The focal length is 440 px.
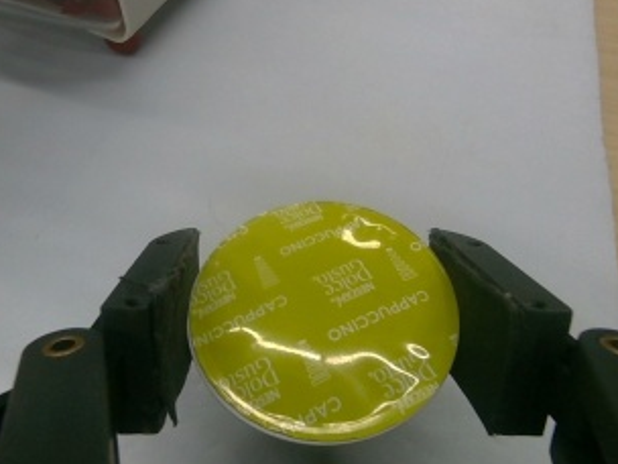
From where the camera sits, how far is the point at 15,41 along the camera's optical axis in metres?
0.21

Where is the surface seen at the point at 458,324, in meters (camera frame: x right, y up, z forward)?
(0.027, -0.017, 0.084)

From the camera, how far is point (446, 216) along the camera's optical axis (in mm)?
172

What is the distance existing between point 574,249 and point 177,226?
0.478 feet

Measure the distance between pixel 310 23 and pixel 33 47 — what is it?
139 millimetres

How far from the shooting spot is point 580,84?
0.733 feet

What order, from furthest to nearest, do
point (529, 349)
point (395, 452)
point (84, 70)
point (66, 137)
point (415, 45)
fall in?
point (415, 45), point (84, 70), point (66, 137), point (395, 452), point (529, 349)

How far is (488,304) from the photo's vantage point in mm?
78

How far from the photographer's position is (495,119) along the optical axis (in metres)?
0.20

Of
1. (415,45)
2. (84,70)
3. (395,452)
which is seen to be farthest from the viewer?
(415,45)

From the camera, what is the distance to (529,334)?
71 mm

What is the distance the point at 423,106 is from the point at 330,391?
0.16 metres

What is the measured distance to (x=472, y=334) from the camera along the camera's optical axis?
0.08m

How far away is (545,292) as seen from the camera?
0.08m

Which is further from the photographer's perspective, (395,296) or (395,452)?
(395,452)

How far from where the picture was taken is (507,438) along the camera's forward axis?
0.13 m

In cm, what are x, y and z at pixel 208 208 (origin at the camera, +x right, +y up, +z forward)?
(-3.8, 0.9, 16.3)

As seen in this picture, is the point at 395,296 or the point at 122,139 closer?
the point at 395,296

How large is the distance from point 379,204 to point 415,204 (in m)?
0.01

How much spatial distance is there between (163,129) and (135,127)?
0.041 feet

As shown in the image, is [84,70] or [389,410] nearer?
[389,410]

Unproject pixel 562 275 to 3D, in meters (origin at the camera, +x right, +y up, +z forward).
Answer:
(0.089, -0.015, 0.163)
